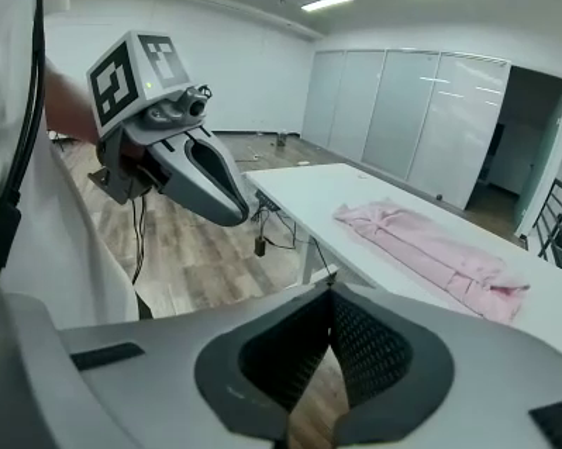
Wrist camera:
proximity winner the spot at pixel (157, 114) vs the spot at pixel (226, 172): the spot at pixel (157, 114)
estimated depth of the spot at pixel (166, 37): 164 mm
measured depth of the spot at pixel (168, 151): 170 mm
